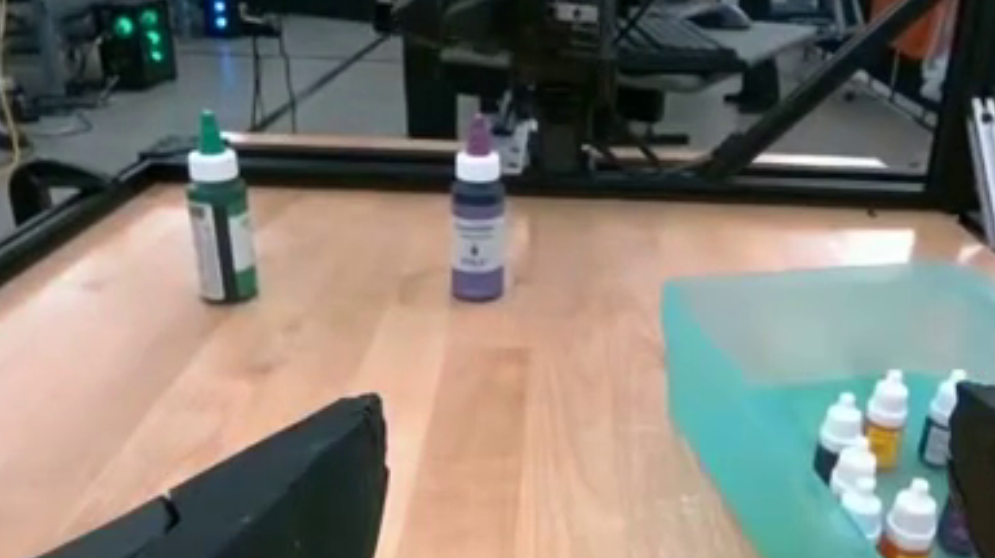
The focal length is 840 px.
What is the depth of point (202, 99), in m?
3.791
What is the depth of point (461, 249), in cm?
54.8
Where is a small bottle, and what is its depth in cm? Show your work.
Position in the image: (890, 401)
Opposite edges: (886, 373), (886, 468)
Size in the image = 468 - 373 = 95 px
Real size: about 4.7 cm
Distance = focal length * real size / size in the image = 840 * 4.7 / 95 = 41.6 cm
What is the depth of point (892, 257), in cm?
66.9
